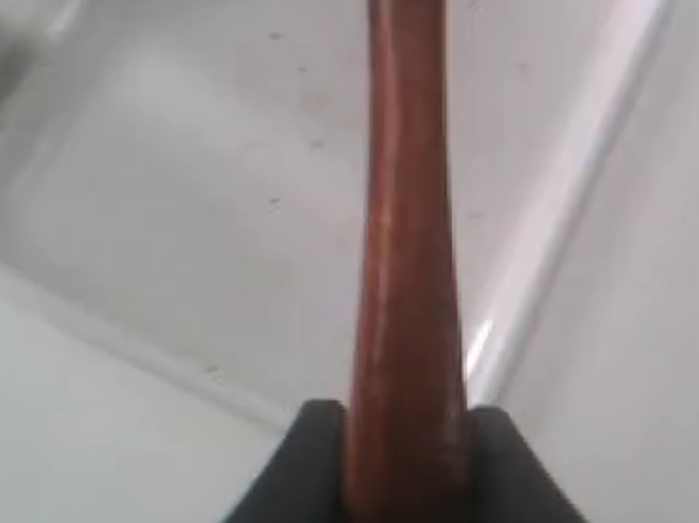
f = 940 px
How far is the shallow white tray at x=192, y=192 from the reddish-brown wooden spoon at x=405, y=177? They're about 26.3 cm apart.
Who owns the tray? Can't tell from the photo.
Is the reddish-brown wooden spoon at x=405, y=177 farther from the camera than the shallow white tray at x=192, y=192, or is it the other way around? It's the shallow white tray.
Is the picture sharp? No, it's rather blurry.
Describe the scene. A long, smooth reddish-brown object, like a wooden handle, runs down the middle of the view between two dark gripper fingers. Behind it is a shallow whitish tray with a few small dark specks, on a pale surface.
